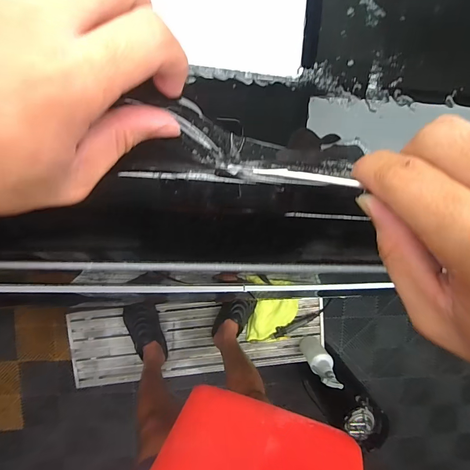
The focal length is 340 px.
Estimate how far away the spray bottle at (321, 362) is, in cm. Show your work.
Opposite edges: (307, 336), (337, 389)
Real span ≈ 22.3 cm
Apparent span = √((337 − 307)² + (389 − 336)²) = 61 px
Distance = focal length × real span ÷ apparent span = 340 × 22.3 ÷ 61 = 124.3 cm
